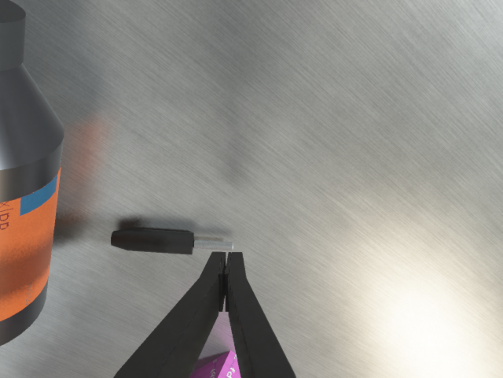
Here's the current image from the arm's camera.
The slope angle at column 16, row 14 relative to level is 90 degrees.
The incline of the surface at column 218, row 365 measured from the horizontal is 89 degrees.
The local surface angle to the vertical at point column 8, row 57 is 18 degrees.
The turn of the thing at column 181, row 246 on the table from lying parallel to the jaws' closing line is 5 degrees.
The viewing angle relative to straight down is 32 degrees.
